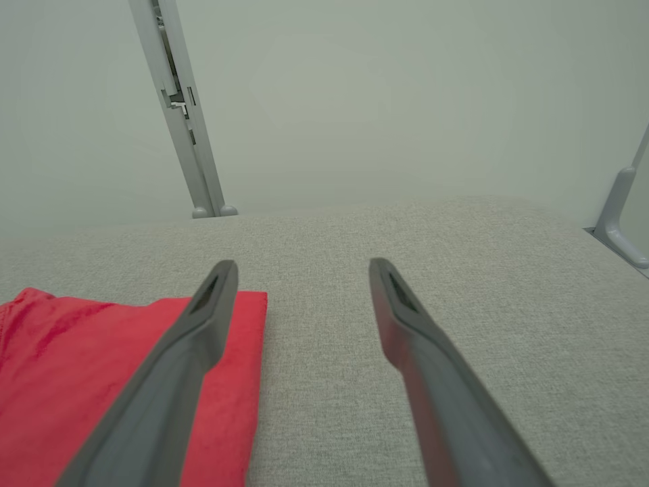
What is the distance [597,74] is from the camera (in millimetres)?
681

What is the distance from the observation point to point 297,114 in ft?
2.204

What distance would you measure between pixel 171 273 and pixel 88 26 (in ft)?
1.815

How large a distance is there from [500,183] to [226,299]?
2.751ft

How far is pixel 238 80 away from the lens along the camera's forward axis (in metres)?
0.628

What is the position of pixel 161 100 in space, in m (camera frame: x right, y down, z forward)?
(-0.327, -0.289, 0.637)

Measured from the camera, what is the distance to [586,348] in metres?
0.255

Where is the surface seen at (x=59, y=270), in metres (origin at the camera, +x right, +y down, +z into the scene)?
(-0.309, 0.032, 0.356)

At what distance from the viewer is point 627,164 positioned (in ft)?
2.609

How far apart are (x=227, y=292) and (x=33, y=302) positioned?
0.261m

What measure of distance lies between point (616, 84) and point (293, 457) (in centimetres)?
89.9

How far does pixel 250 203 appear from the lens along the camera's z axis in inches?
30.55

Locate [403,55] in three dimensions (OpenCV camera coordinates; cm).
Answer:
(14.7, -35.1, 63.3)

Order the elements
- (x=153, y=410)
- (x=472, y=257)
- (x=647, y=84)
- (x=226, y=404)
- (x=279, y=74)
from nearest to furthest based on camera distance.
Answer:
(x=153, y=410), (x=226, y=404), (x=472, y=257), (x=279, y=74), (x=647, y=84)

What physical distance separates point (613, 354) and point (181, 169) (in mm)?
745

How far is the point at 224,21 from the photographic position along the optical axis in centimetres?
57.3

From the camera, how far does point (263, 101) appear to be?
25.69 inches

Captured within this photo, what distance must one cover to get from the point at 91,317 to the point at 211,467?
0.524ft

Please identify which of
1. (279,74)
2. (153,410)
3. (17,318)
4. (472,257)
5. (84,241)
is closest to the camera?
(153,410)

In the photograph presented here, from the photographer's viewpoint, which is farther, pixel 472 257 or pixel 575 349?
pixel 472 257

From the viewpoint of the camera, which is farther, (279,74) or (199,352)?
(279,74)

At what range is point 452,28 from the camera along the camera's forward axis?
2.021 ft

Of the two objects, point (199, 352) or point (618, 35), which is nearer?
point (199, 352)
